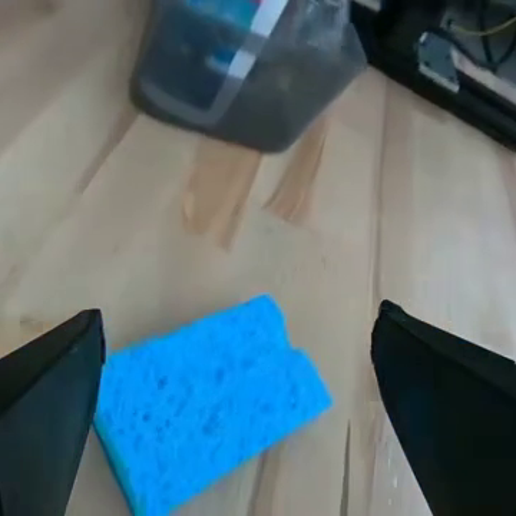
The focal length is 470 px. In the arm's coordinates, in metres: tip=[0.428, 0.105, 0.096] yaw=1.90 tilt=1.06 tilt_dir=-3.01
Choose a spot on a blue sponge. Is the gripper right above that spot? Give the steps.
Blue sponge: pixel (207, 394)
Going straight down, the gripper lands at: (147, 445)
Gap right in the image ~ 0.024 m
Gap up in the image ~ 0.023 m
Image right, in the arm's axes = (cos(yaw), sin(yaw)) = (cos(1.90), sin(1.90)) = (-0.323, 0.946)
Image up, in the arm's axes = (-sin(yaw), cos(yaw)) = (-0.946, -0.323)
Move = gap right * image right + gap up * image up = 0.024 * (-0.323, 0.946) + 0.023 * (-0.946, -0.323) = (-0.030, 0.015) m
Goal = tip + move = (0.428, 0.105) + (-0.030, 0.015) = (0.398, 0.120) m
Length of the move = sqrt((-0.030)**2 + 0.015**2) = 0.034 m
Lined up (within 0.02 m)? 0.034 >= 0.02, so no
